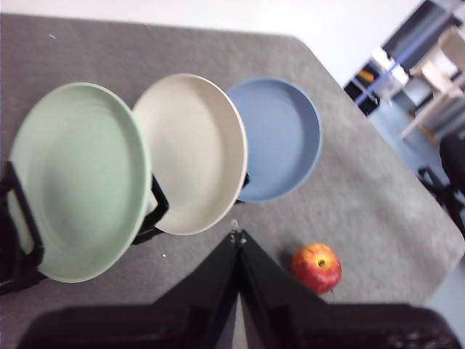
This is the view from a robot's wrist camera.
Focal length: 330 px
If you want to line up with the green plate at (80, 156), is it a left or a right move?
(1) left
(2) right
(1)
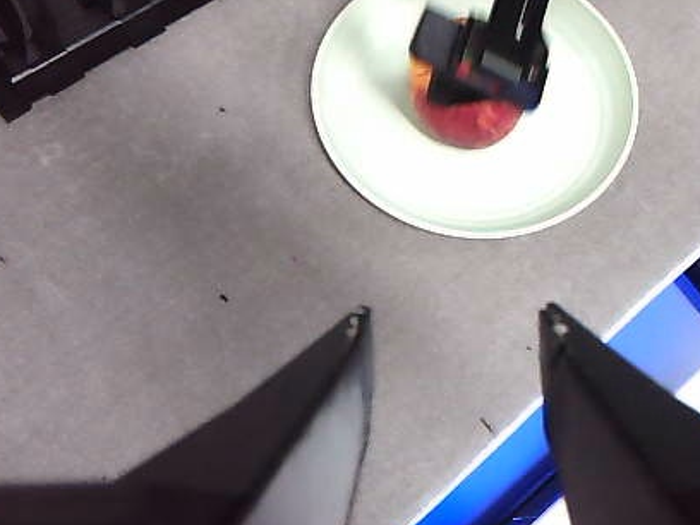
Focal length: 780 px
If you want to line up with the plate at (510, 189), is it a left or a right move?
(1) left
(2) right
(2)
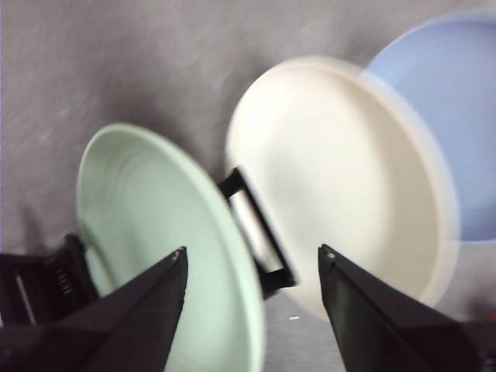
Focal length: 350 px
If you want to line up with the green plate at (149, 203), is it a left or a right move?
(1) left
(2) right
(1)
